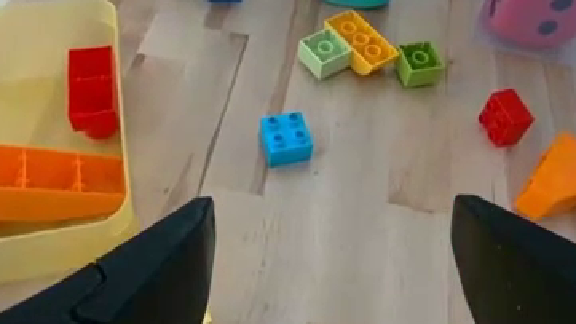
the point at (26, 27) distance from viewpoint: 0.374 m.
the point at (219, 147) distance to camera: 0.388 m.
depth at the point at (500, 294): 0.089 m.
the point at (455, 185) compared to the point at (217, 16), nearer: The point at (455, 185).
